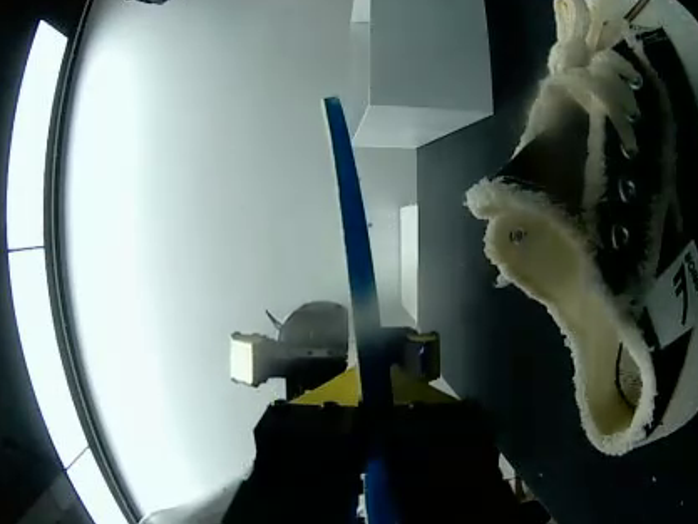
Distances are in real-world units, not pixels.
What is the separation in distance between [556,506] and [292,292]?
1.392m

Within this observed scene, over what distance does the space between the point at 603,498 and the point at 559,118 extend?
0.259 m

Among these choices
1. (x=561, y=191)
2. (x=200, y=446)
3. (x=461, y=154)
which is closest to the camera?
(x=561, y=191)

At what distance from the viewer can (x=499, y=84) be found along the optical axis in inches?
12.60

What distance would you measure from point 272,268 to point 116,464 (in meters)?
1.778

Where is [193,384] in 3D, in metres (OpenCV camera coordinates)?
(-0.784, 0.613, 1.571)

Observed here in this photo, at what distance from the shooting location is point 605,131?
9.3 centimetres

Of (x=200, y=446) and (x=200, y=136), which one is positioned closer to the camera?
(x=200, y=136)

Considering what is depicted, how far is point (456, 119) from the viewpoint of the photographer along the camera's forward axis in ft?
1.258

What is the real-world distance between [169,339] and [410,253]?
1.208 m

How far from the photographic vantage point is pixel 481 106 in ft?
1.121

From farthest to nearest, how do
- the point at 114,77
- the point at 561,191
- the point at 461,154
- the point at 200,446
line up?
the point at 200,446
the point at 114,77
the point at 461,154
the point at 561,191

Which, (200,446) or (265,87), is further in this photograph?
(200,446)

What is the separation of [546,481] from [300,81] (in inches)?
62.88

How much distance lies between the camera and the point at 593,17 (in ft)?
0.320

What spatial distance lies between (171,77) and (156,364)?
140.0cm

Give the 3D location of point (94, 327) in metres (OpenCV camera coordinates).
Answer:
(-1.378, 0.367, 1.516)

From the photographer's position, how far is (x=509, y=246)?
164 millimetres

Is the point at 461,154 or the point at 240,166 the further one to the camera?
the point at 240,166

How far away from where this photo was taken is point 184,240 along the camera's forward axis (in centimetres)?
147.9

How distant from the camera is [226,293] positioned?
1522 mm

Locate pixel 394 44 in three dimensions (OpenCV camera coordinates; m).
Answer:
(0.044, -0.230, 0.320)

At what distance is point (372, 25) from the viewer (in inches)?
12.39
